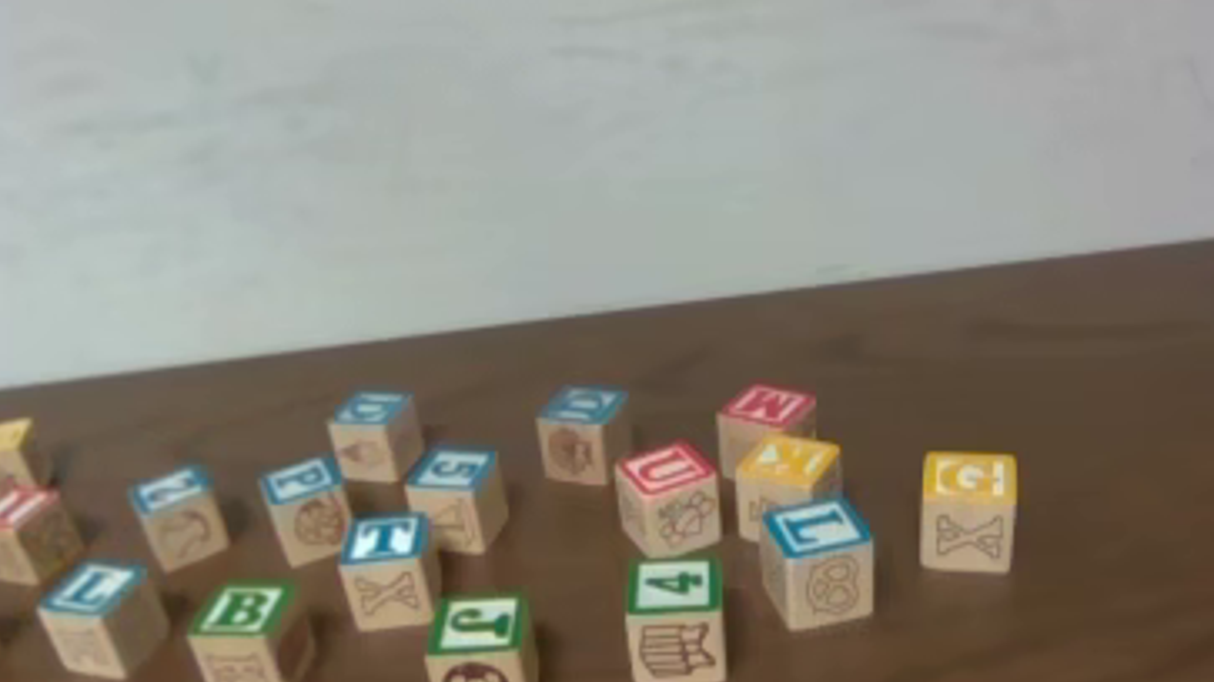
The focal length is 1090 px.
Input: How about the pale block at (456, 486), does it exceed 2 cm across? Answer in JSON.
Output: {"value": true}
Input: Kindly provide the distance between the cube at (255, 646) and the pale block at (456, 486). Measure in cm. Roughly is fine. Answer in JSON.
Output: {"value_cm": 10}
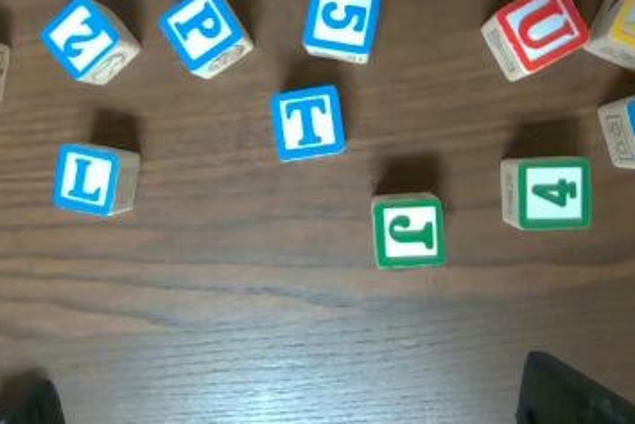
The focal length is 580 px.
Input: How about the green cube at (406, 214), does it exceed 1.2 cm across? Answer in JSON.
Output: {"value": true}
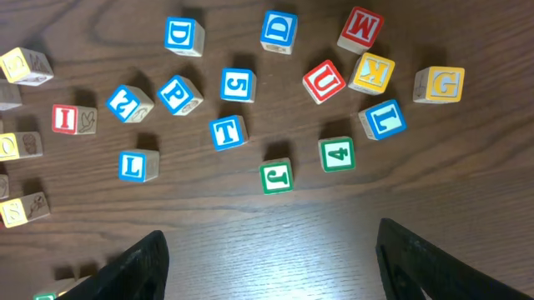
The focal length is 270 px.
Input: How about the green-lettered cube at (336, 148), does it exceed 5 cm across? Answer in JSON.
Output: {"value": false}
